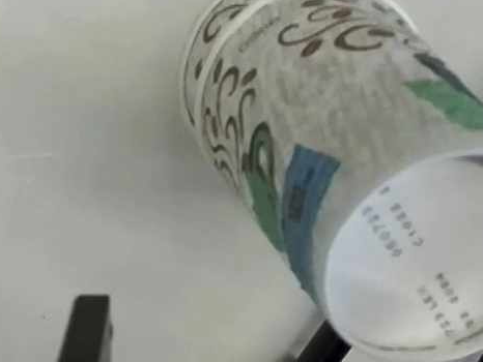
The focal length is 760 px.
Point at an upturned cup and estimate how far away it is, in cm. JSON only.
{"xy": [379, 139], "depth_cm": 18.1}
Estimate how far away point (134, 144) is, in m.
0.313
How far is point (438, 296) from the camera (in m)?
0.196
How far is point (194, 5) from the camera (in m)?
0.288
